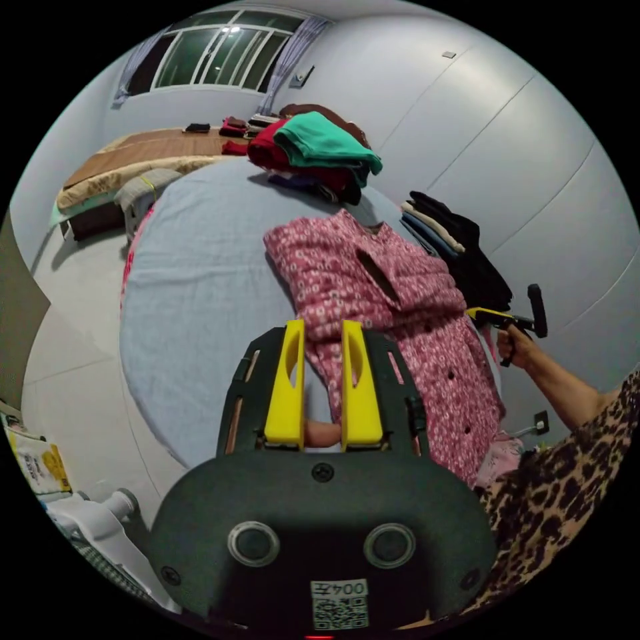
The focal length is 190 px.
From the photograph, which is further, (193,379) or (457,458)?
(457,458)

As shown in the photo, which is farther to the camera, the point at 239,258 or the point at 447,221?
the point at 447,221

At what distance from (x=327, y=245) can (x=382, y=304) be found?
5.23 inches

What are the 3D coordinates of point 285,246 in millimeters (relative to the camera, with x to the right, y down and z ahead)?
(-57, -124, 268)

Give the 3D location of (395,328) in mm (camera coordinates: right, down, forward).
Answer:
(133, 1, 330)

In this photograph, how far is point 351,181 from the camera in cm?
50.0

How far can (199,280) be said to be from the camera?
0.237 m

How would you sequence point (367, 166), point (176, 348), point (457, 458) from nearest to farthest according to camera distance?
point (176, 348) < point (457, 458) < point (367, 166)

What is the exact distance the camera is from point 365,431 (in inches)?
2.51

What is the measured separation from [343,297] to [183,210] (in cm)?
37.0

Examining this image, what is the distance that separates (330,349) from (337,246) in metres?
0.180

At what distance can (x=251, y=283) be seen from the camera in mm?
277

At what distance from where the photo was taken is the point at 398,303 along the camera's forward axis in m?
0.286

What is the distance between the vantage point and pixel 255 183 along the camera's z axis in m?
0.427

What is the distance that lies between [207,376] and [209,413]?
4.3cm

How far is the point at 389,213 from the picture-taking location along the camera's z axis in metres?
0.799

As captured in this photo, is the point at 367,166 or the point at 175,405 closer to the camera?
the point at 175,405

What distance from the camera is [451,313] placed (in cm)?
47.4

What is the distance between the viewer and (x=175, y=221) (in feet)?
0.839

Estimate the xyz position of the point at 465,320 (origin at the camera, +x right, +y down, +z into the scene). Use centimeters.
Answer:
(46.0, -2.4, 50.8)

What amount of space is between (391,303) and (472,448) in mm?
379

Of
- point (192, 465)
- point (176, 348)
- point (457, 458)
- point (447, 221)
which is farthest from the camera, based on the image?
point (447, 221)

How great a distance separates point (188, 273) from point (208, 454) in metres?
0.244
